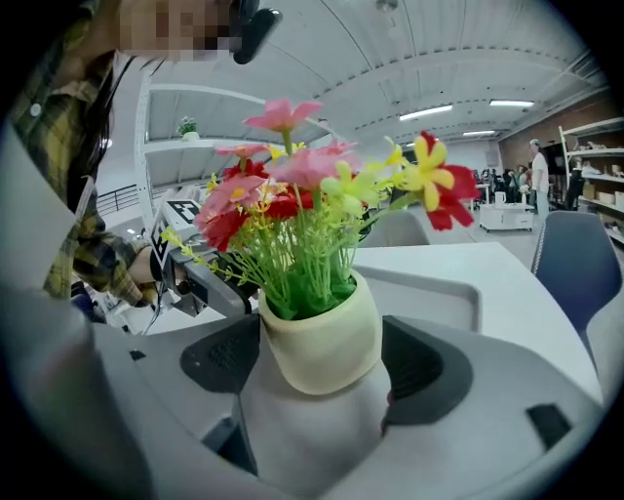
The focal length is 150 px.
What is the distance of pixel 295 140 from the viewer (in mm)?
1726

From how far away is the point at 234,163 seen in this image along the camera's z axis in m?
0.999

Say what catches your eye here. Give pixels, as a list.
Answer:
- pot [321,337]

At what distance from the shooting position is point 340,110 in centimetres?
257.6

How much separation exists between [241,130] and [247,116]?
23.3cm

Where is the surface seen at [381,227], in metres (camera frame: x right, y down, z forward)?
(0.417, -0.126, 0.874)

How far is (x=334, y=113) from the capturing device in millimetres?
2671

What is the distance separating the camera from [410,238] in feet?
2.459

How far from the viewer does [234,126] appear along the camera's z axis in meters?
1.047

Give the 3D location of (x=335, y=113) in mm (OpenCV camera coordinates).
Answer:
(471, -3041, 2666)

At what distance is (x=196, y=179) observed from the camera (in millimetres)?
983

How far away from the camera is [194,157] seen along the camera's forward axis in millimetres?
653
